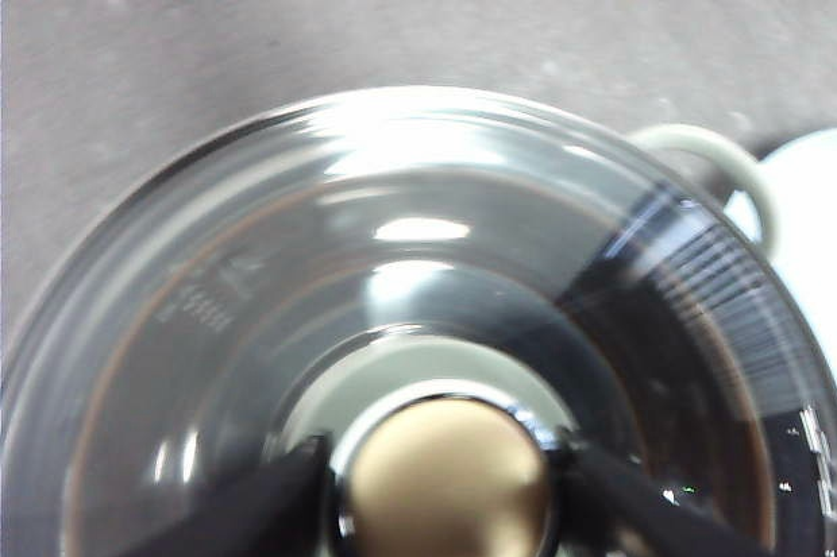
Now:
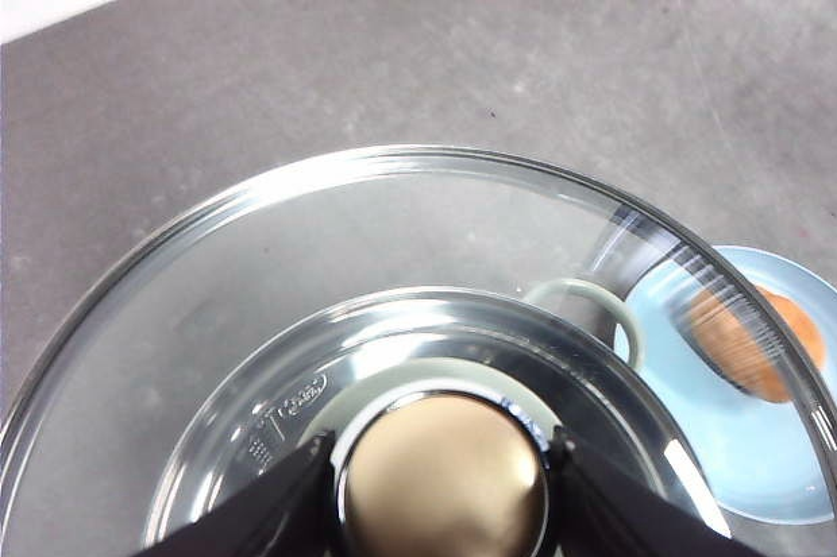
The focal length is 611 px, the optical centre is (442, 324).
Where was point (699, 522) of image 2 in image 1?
on the gripper
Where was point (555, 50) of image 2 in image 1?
out of view
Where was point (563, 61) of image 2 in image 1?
out of view
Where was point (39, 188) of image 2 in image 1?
out of view
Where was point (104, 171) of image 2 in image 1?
out of view
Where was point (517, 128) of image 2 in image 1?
out of view
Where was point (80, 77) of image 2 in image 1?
out of view
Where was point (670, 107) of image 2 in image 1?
out of view
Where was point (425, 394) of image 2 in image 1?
moved
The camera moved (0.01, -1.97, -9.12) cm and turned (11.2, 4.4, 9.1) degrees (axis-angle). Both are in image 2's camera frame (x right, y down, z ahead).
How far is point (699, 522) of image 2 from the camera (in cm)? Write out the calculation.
Same point in image 1: it moves with the camera, so can't triangulate
Depth ≈ 8.9 cm
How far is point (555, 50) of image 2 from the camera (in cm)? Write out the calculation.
Same point in image 1: out of view, so can't triangulate
Depth ≈ 56.2 cm
